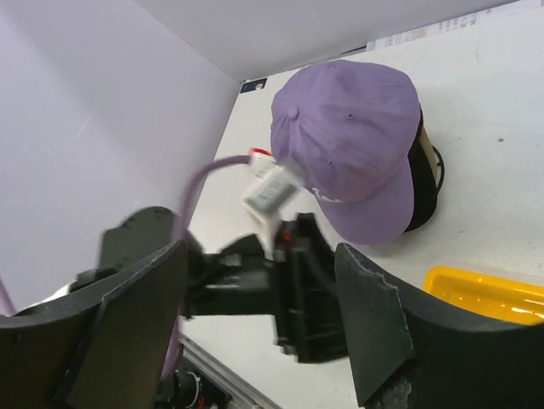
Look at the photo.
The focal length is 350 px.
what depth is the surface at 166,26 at Approx. 35.8 inches.
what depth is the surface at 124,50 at Approx. 33.3 inches.
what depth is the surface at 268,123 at Approx. 34.4 inches.
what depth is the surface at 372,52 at Approx. 28.3 inches.
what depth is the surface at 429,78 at Approx. 23.5 inches.
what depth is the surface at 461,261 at Approx. 18.0 inches.
